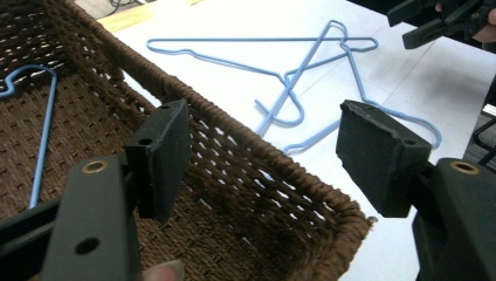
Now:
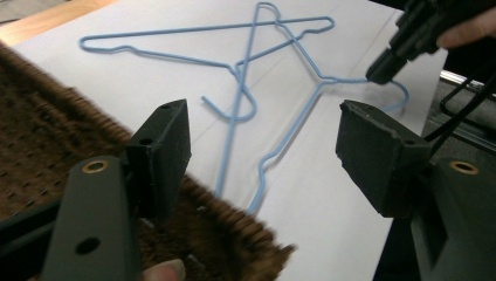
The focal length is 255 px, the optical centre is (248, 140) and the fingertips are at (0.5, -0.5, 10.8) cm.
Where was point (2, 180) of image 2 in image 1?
[84, 154]
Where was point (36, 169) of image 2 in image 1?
[112, 147]
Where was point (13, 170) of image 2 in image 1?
[93, 146]
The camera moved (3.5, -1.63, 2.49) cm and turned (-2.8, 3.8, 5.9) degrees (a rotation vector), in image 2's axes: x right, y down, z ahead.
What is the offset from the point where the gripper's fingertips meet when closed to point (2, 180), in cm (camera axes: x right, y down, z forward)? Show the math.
Same point in image 1: (84, 154)
Lens distortion: small
With the camera's turn undone = (84, 154) rotated by (2.8, -3.8, -5.9) degrees = (61, 160)
Shift in x = 61 - 2 = 59 px
Pixels from centre = 61 - 248 = -187 px
Depth = (focal length * move right - pixels from centre * move ahead) / shift = (255 * 3.5 - (-187) * 2.49) / 59 = (892.5 - (-465.63)) / 59 = 1358.13 / 59 = 23.0 cm
Right of the camera = (x - centre x) * depth / focal length = (2 - 248) * 23.0 / 255 = -22.2 cm
Down from the camera = (y - centre y) * depth / focal length = (180 - 140) * 23.0 / 255 = 3.6 cm
Offset = (right, down, depth) - fingertips = (-22.2, 3.6, 23.0) - (0.5, -0.5, 10.8) = (-22.7, 4.1, 12.2) cm
Would the fingertips close on that exact spot? no
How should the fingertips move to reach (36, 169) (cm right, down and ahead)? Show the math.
Same point in image 1: (112, 147)
Lens distortion: small
With the camera's turn undone = (112, 147) rotated by (2.8, -3.8, -5.9) degrees = (91, 150)
Shift in x = 91 - 36 = 55 px
Pixels from centre = 91 - 248 = -157 px
Depth = (focal length * move right - pixels from centre * move ahead) / shift = (255 * 3.5 - (-157) * 2.49) / 55 = (892.5 - (-390.93)) / 55 = 1283.43 / 55 = 23.3 cm
Right of the camera ≈ -19.6 cm
Down from the camera ≈ 2.6 cm
Offset = (right, down, depth) - fingertips = (-19.6, 2.6, 23.3) - (0.5, -0.5, 10.8) = (-20.1, 3.1, 12.5) cm
Would the fingertips close on that exact spot? no
